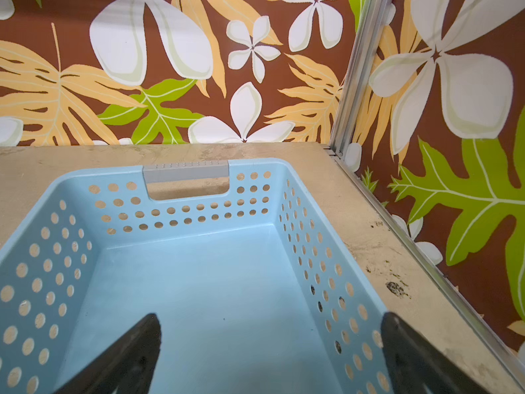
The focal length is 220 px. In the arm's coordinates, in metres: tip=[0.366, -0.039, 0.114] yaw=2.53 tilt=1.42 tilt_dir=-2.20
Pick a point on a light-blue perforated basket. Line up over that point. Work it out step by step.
Light-blue perforated basket: pixel (193, 213)
Spot straight below the gripper: below the picture
Gap right in the picture ≈ -0.082 m
Gap up in the picture ≈ 0.150 m
Picture right, in the arm's axes = (cos(yaw), sin(yaw)) = (cos(2.53), sin(2.53)) = (-0.819, 0.574)
Picture up, in the arm's axes = (-sin(yaw), cos(yaw)) = (-0.574, -0.819)
Move = gap right × picture right + gap up × picture up = -0.082 × (-0.819, 0.574) + 0.150 × (-0.574, -0.819) = (-0.019, -0.170) m
Target = tip + move = (0.366, -0.039) + (-0.019, -0.170) = (0.347, -0.209) m
Length of the move = √((-0.019)² + (-0.170)²) = 0.171 m
Lined up before moving (within 0.02 m)? 0.171 ≥ 0.02, so no
